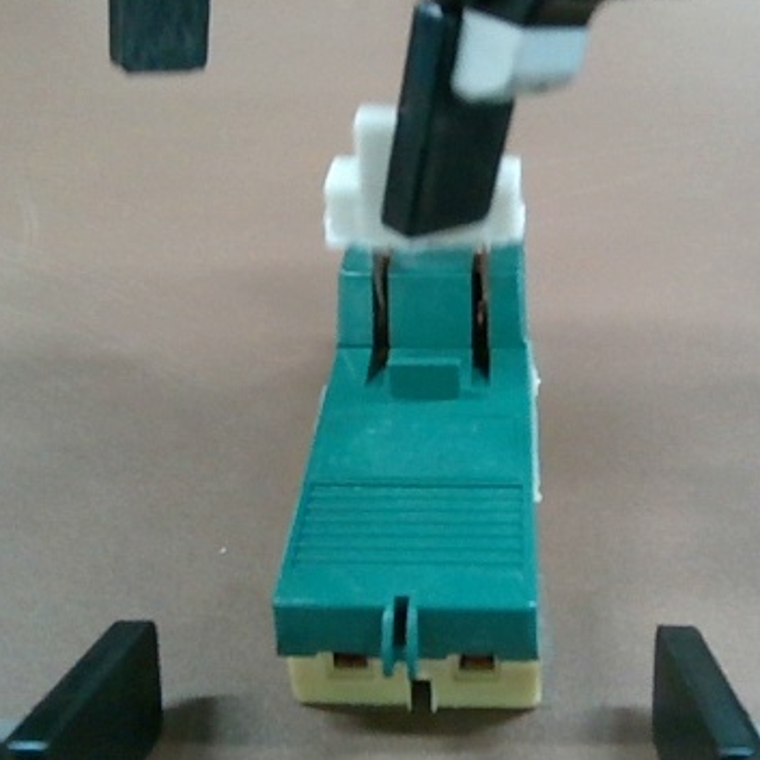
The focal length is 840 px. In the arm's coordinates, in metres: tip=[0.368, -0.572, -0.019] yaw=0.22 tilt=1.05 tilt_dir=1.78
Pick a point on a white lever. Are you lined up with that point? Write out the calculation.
White lever: at (373, 184)
Spot straight below the gripper: (408, 673)
Offset right in the picture ≈ -0.007 m
Offset up in the picture ≈ 0.060 m
Picture right, in the arm's axes = (cos(yaw), sin(yaw)) = (cos(0.22), sin(0.22)) = (0.976, 0.218)
Picture up, in the arm's axes = (-sin(yaw), cos(yaw)) = (-0.218, 0.976)
Move = offset right · picture right + offset up · picture up = -0.007 · (0.976, 0.218) + 0.060 · (-0.218, 0.976) = (-0.020, 0.057) m
New position = tip + move = (0.368, -0.572) + (-0.020, 0.057) = (0.348, -0.515) m
Length of the move = √((-0.020)² + 0.057²) = 0.060 m
Lined up (within 0.02 m)? 0.060 ≥ 0.02, so no
